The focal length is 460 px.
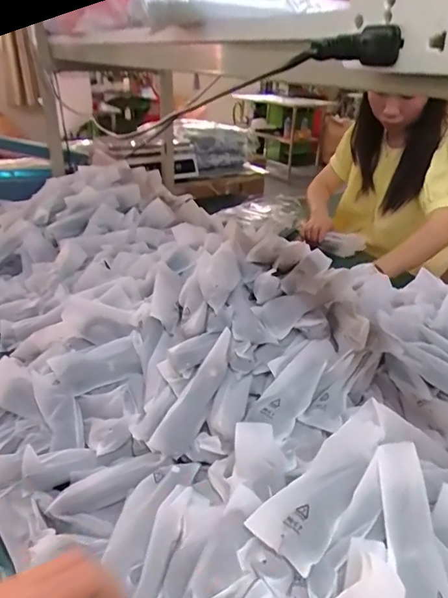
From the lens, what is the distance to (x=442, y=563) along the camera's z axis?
36.5cm

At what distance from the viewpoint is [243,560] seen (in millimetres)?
386

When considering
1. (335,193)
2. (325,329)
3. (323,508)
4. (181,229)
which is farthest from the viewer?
(335,193)

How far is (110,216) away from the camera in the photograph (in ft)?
3.200

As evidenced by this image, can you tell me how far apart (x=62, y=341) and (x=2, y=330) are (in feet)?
0.810

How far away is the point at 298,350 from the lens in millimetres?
559

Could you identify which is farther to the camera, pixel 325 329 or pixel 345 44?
pixel 325 329

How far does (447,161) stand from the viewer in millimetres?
1061

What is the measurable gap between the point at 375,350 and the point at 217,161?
125.6 cm

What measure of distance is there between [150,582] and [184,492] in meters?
0.079

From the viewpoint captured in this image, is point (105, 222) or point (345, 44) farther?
point (105, 222)

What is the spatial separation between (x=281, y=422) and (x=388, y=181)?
90.0 centimetres

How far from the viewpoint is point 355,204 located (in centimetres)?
132.6

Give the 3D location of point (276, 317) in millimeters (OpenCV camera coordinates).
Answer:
(68, 24, 603)

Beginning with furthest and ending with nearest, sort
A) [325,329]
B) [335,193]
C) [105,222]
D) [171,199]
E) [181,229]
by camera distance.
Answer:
[335,193]
[171,199]
[105,222]
[181,229]
[325,329]

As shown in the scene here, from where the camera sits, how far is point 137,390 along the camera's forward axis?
592 millimetres

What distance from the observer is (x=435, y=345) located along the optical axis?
1.859 feet

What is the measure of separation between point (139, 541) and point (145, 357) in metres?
0.249

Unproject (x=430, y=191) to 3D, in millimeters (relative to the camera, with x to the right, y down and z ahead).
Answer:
(485, -252, 1080)

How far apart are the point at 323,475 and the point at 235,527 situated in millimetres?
93

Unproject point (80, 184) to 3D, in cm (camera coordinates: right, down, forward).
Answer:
(-32.6, -25.8, 104.2)

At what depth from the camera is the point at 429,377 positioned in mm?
551

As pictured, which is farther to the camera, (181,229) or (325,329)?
(181,229)
